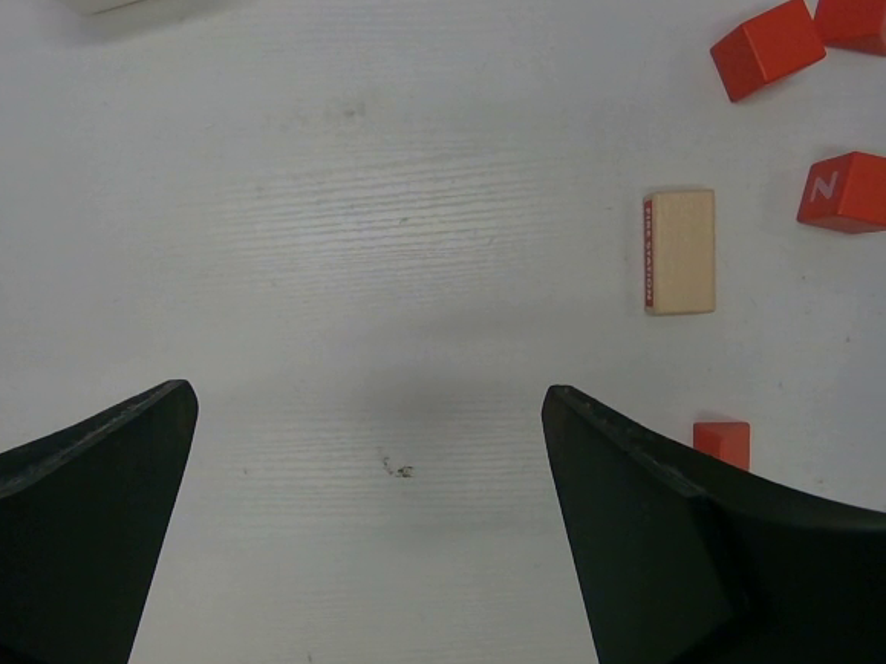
Q: How far ahead, along the approach direction, is the marked block at (680,218) from the gripper fingers?
A: 14cm.
Q: The small red cube at (775,43) is to the right of the end effector, true? (yes/no)
A: Yes.
Q: Relative to where the hand is now, is the marked block at (680,218) left or right?
A: Right.
Q: How far should I advance the hand so its fingertips are level with the small red cube at (775,43)?
A: 18cm.
